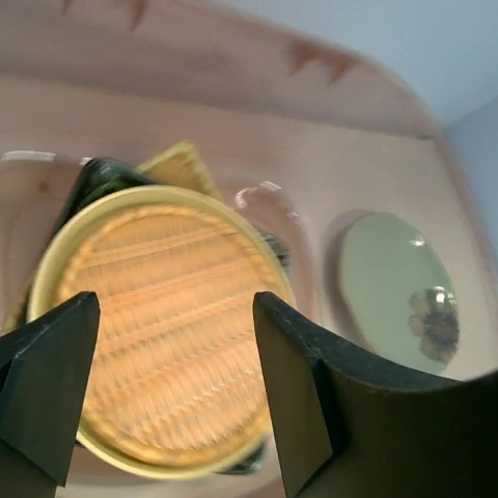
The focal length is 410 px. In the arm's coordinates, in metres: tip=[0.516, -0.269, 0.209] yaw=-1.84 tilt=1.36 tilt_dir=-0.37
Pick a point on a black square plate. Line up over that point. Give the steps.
Black square plate: at (95, 183)
Going straight down, the gripper lands at: (72, 374)
Error right in the picture ≈ -0.012 m, after correcting for the viewing angle (in raw pixels, the point is right of the landing spot)
Error up in the picture ≈ 0.122 m
Picture right, in the arm's axes = (cos(yaw), sin(yaw)) = (cos(-1.84), sin(-1.84)) = (-0.266, -0.964)
Picture up, in the arm's axes = (-sin(yaw), cos(yaw)) = (0.964, -0.266)
Move = error right * picture right + error up * picture up = -0.012 * (-0.266, -0.964) + 0.122 * (0.964, -0.266) = (0.121, -0.021) m
Goal = tip + move = (0.516, -0.269) + (0.121, -0.021) = (0.637, -0.290) m
Distance to move = sqrt(0.121^2 + (-0.021)^2) = 0.123 m
Lined up already (within 0.02 m)? 0.123 >= 0.02, so no
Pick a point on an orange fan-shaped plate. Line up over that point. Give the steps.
Orange fan-shaped plate: at (180, 165)
Going straight down, the gripper lands at: (72, 374)
Error right in the picture ≈ 0.054 m
Error up in the picture ≈ 0.159 m
Picture right, in the arm's axes = (cos(yaw), sin(yaw)) = (cos(-1.84), sin(-1.84)) = (-0.266, -0.964)
Picture up, in the arm's axes = (-sin(yaw), cos(yaw)) = (0.964, -0.266)
Move = error right * picture right + error up * picture up = 0.054 * (-0.266, -0.964) + 0.159 * (0.964, -0.266) = (0.139, -0.094) m
Goal = tip + move = (0.516, -0.269) + (0.139, -0.094) = (0.655, -0.363) m
Distance to move = sqrt(0.139^2 + (-0.094)^2) = 0.168 m
Lined up already (within 0.02 m)? 0.168 >= 0.02, so no
